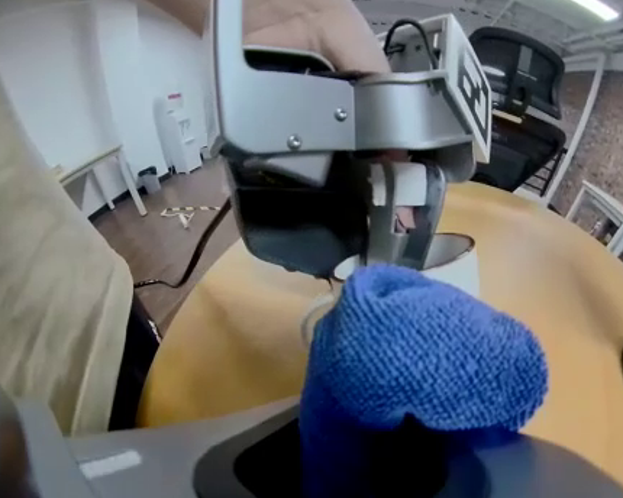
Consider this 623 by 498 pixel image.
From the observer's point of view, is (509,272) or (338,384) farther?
(509,272)

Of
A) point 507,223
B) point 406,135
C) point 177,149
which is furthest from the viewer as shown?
point 177,149

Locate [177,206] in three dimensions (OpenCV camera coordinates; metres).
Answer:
(-1.473, -0.501, 2.313)

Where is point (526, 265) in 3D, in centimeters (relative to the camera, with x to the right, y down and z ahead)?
(32.6, 1.1, 24.0)

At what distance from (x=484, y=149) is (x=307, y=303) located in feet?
0.596

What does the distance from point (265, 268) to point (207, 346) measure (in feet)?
0.342

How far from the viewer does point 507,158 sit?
0.564 m

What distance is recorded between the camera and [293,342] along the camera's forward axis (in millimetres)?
171

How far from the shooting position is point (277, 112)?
6.9 centimetres

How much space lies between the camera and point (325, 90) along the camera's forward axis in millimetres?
72

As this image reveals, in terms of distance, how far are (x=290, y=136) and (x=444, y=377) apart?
0.091 metres

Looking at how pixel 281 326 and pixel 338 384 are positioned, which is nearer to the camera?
pixel 338 384

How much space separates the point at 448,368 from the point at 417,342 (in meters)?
0.013

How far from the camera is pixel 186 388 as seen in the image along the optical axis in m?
0.143

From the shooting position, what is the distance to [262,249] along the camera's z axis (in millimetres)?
128

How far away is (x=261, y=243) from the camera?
0.127 m

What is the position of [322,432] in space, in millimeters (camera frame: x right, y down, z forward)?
(2, 65, 62)

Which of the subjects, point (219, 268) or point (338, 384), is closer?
point (338, 384)

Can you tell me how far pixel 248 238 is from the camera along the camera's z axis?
0.127 meters

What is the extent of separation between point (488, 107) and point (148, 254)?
216.2 cm

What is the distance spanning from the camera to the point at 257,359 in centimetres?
16.1

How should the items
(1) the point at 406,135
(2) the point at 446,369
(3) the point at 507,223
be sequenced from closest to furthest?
1. (2) the point at 446,369
2. (1) the point at 406,135
3. (3) the point at 507,223

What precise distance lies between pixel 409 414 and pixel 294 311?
0.153m
